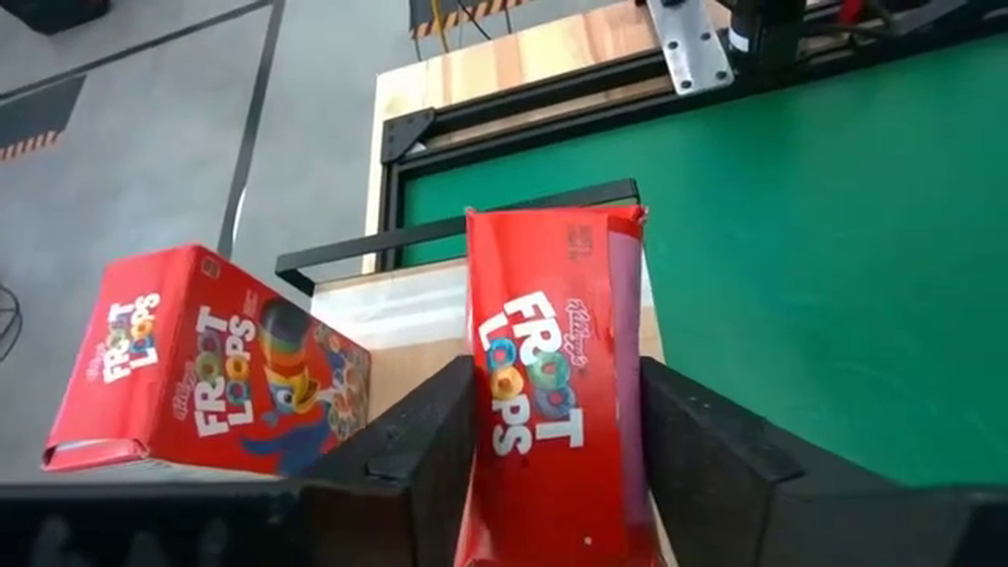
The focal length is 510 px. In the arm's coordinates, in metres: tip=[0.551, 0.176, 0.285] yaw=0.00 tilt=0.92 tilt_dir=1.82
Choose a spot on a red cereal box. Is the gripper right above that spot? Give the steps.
Red cereal box: pixel (561, 392)
Going straight down, the gripper lands at: (555, 377)
Error right in the image ≈ 0.004 m
Error up in the image ≈ -0.008 m
Image right, in the arm's axes = (cos(yaw), sin(yaw)) = (cos(0.00), sin(0.00)) = (1.000, 0.000)
Image up, in the arm's axes = (-sin(yaw), cos(yaw)) = (0.000, 1.000)
Move = error right · image right + error up · image up = 0.004 · (1.000, 0.000) + (-0.008) · (0.000, 1.000) = (0.004, -0.008) m
Goal = tip + move = (0.551, 0.176) + (0.004, -0.008) = (0.555, 0.168) m
Distance to move = √(0.004² + (-0.008)²) = 0.009 m
Lined up (within 0.02 m)? 0.009 < 0.02, so yes
